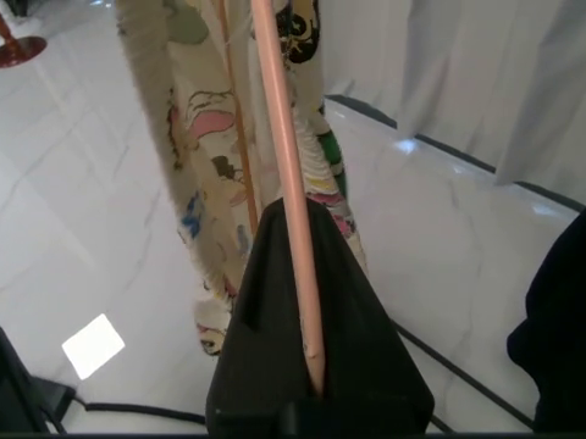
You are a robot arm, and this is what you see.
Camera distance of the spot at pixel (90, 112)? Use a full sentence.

The z-distance from the camera to the spot at pixel (90, 112) is 6.4ft.

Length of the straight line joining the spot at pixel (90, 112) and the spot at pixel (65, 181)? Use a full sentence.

Measured point to point, the spot at pixel (90, 112) and the spot at pixel (65, 181) are 1.6ft apart.

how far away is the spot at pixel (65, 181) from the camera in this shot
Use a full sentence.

The camera depth at the spot at pixel (65, 181) is 5.4ft.

